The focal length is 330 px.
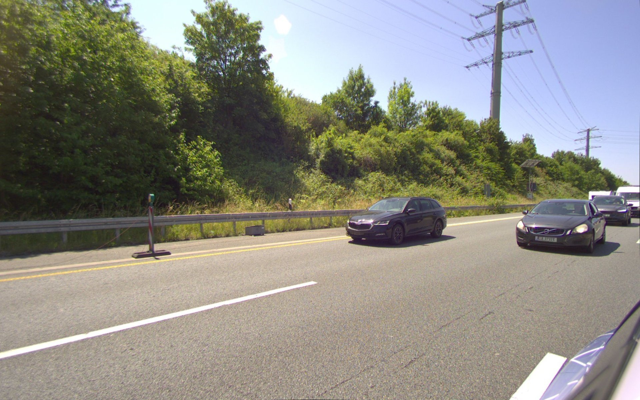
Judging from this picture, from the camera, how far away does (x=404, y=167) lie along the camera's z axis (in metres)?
31.0

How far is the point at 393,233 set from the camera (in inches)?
396

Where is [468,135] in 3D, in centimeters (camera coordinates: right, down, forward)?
(2175, -835, 4725)

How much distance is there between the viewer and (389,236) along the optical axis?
33.1ft

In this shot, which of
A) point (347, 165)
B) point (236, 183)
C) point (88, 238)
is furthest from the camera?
point (347, 165)

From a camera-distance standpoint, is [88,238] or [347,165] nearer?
[88,238]

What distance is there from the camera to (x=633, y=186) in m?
26.9

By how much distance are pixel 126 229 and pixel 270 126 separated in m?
14.3

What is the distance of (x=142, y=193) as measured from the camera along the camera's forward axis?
42.7 ft

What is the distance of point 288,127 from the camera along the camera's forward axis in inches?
948

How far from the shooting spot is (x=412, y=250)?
8.94 metres

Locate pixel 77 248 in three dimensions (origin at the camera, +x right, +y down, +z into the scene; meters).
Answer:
(-6.71, 1.41, 9.30)

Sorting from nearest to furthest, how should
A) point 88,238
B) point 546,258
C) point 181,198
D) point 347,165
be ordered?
1. point 546,258
2. point 88,238
3. point 181,198
4. point 347,165

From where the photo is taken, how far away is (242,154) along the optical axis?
2074cm

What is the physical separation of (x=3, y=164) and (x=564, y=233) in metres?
17.2

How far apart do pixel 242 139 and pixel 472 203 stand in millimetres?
20374

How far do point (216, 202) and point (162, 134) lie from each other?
3843 millimetres

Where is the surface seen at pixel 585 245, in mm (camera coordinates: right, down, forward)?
(7167, 1266, 8794)

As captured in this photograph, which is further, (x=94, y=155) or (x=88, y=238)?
(x=94, y=155)

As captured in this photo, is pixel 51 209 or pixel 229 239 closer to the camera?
pixel 229 239

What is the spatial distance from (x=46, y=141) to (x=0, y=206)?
3.06 metres

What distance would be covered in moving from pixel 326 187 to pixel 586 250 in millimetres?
14482

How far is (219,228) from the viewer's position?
12.8 meters
